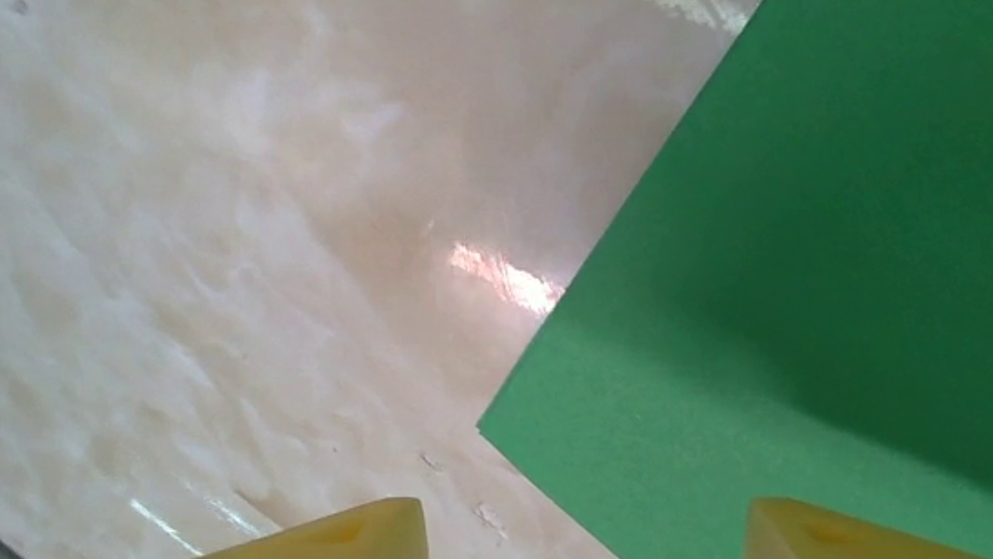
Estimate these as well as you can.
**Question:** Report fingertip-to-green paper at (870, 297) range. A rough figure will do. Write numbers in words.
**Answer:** Two inches.

